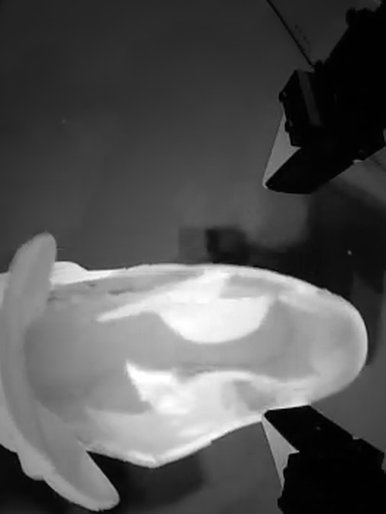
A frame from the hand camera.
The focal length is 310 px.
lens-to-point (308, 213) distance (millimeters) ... 268
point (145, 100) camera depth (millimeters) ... 257
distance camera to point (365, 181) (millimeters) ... 295
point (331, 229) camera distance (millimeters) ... 271
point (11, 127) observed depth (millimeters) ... 226
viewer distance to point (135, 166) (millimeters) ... 241
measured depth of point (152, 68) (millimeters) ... 267
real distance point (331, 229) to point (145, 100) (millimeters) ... 210
